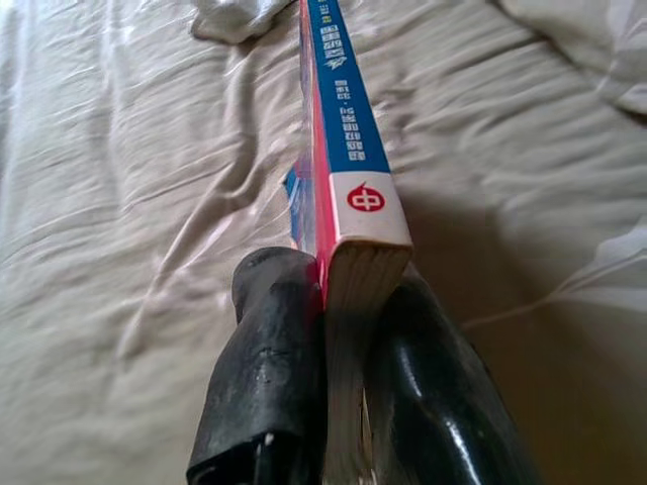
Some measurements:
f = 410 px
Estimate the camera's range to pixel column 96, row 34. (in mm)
The depth is 512 millimeters.
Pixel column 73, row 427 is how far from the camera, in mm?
Somewhere near 283 millimeters.
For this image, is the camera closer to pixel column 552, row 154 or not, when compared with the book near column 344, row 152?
Nope
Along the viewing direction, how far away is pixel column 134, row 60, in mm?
The depth is 462 millimeters.
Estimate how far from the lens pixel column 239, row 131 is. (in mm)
Maybe 361 millimeters.
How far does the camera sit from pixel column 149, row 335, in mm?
Estimated at 295 millimeters.
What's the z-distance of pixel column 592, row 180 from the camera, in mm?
The depth is 230 millimeters.
